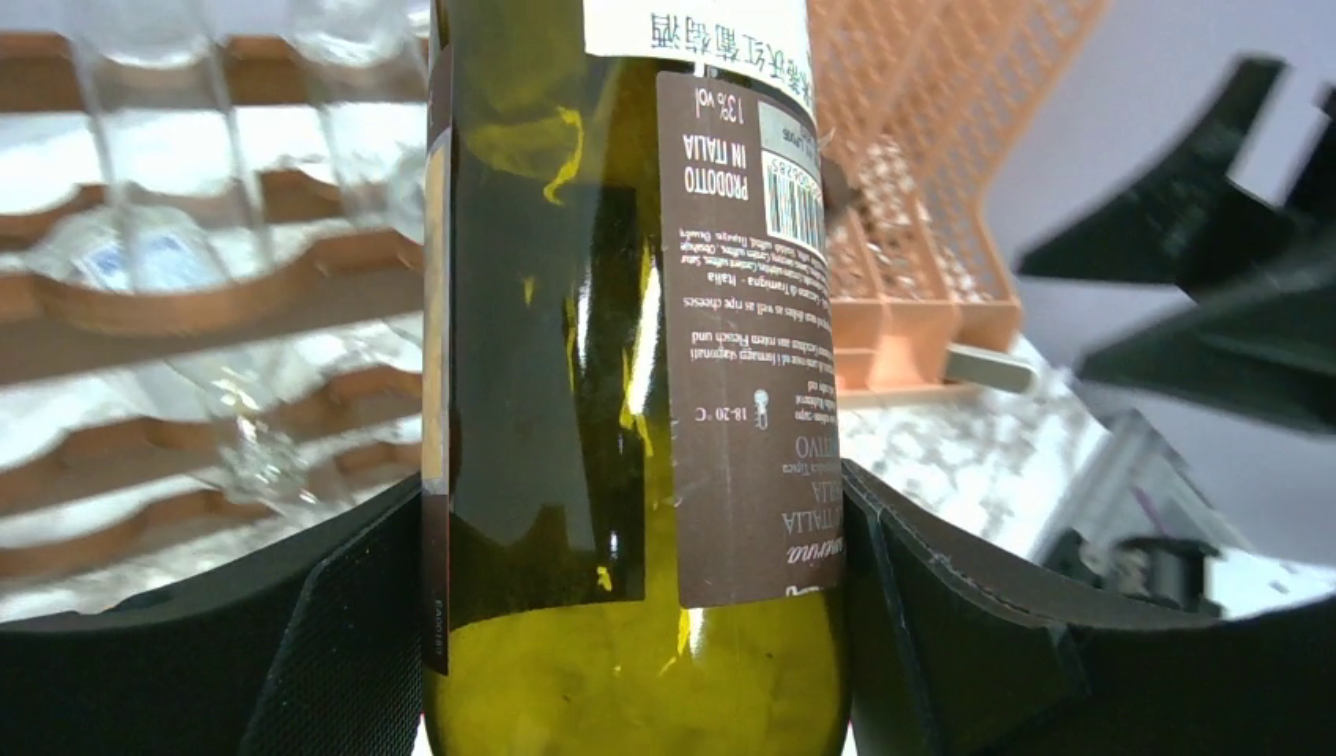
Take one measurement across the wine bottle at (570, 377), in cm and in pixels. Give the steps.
Physical span ≈ 6.5 cm
Endpoints: (427, 377), (832, 377)
Span in pixels = 832 - 427 = 405 px
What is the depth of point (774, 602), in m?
0.094
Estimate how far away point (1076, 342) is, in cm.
75.8
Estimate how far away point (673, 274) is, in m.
0.096
